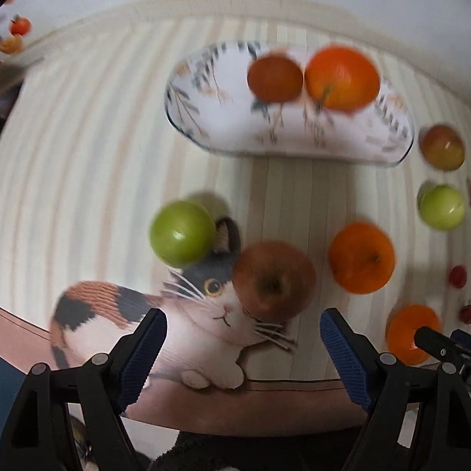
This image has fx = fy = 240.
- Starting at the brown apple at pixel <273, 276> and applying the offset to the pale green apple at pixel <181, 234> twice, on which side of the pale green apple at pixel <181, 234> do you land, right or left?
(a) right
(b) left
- b
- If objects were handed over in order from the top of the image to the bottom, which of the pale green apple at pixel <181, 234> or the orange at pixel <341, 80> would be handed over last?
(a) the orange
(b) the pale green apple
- b
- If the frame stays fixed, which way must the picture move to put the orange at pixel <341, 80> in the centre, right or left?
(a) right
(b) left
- b
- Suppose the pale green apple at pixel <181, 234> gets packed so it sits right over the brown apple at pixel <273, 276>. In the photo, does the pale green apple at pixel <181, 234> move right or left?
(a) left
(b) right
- b
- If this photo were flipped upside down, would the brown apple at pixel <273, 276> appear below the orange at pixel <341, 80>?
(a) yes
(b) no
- b
